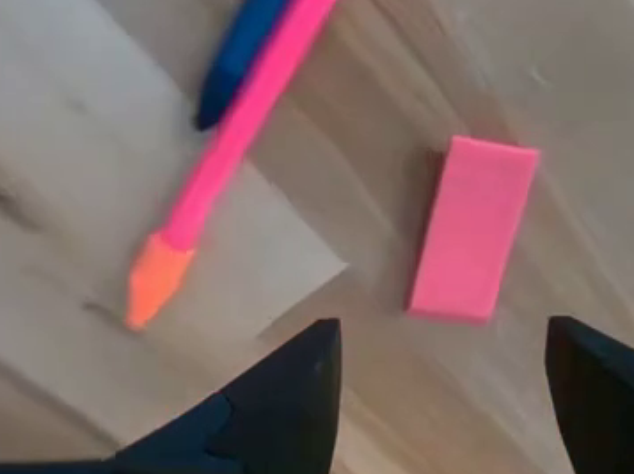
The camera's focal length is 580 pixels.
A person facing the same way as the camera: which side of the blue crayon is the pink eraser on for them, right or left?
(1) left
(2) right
(2) right
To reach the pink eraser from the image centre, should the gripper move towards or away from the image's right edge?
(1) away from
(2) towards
(2) towards
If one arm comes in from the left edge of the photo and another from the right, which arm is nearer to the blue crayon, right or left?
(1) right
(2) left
(2) left
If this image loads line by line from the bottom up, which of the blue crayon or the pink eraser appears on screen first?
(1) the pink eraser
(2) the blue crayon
(1) the pink eraser
